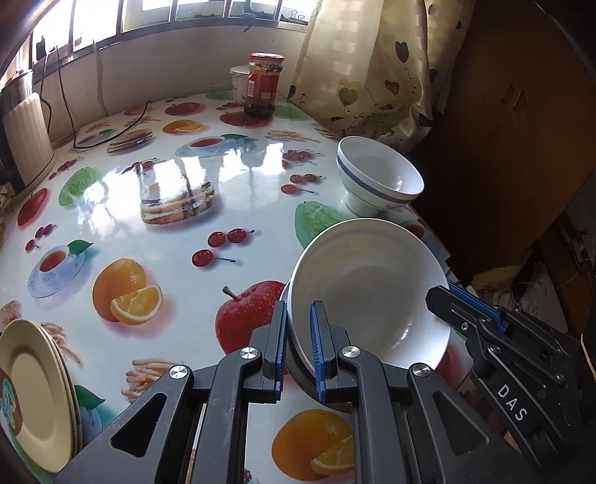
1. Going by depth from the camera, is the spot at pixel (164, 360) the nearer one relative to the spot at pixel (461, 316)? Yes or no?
No.
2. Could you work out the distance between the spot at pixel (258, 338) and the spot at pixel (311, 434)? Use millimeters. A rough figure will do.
116
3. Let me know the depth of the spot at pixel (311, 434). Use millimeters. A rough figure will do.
133
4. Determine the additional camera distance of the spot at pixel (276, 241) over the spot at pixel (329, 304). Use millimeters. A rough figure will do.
89
